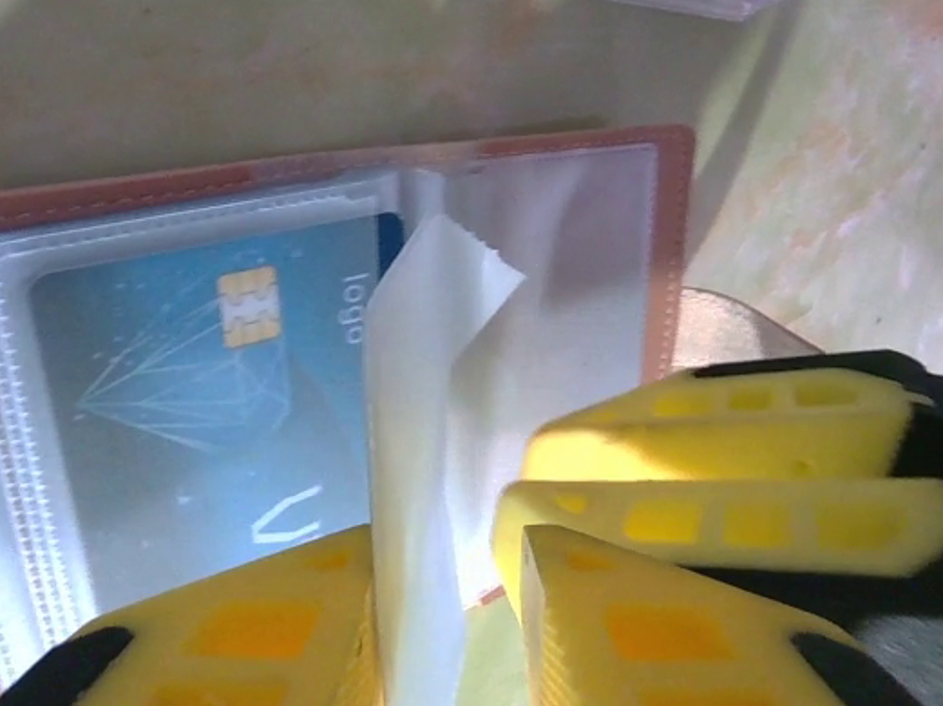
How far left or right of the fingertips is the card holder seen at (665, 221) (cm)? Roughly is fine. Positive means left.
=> -5
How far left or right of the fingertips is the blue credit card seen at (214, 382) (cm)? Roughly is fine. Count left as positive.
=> +3
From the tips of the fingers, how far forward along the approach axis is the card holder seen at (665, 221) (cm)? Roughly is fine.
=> 8
